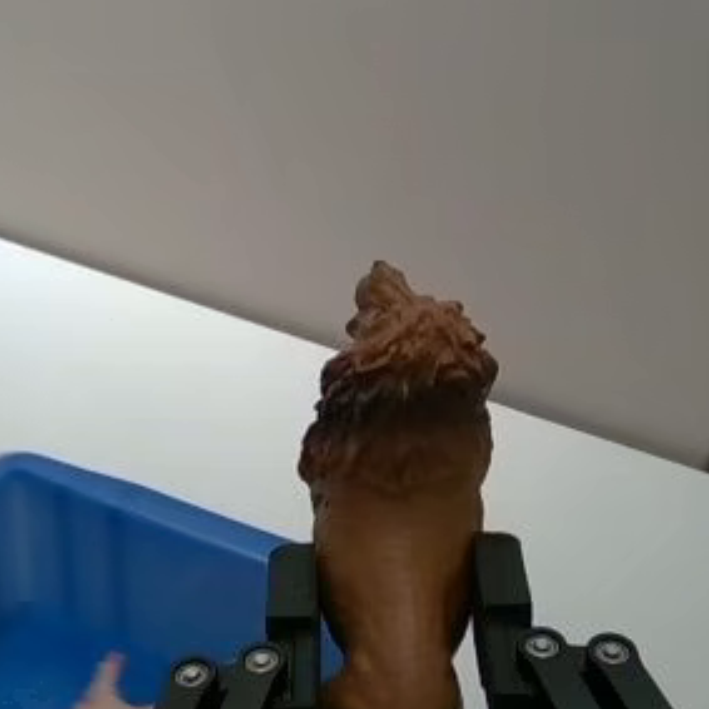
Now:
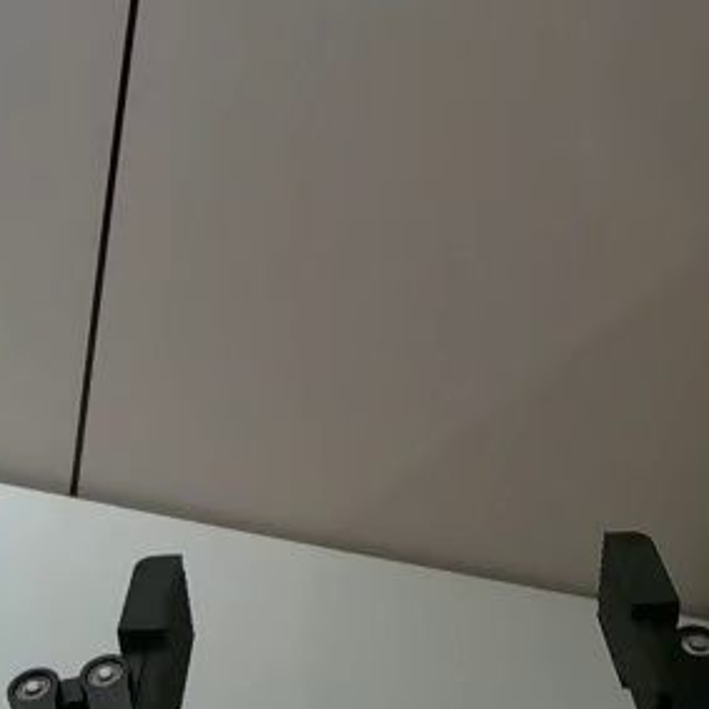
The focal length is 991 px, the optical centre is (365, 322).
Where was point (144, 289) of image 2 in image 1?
out of view
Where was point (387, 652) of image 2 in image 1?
out of view
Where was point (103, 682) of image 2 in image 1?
on the gripper
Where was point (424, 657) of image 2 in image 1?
out of view
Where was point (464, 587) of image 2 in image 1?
out of view
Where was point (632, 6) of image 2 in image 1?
out of view
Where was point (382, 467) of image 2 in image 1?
out of view
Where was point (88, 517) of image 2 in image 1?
out of view
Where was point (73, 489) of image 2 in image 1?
out of view
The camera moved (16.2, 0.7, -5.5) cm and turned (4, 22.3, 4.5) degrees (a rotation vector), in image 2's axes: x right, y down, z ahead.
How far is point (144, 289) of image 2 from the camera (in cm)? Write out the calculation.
Match in image 1: out of view, so can't triangulate
Depth by eye ≈ 56.1 cm
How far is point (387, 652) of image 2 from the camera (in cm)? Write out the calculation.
Match in image 1: out of view, so can't triangulate
Depth by eye ≈ 54.0 cm
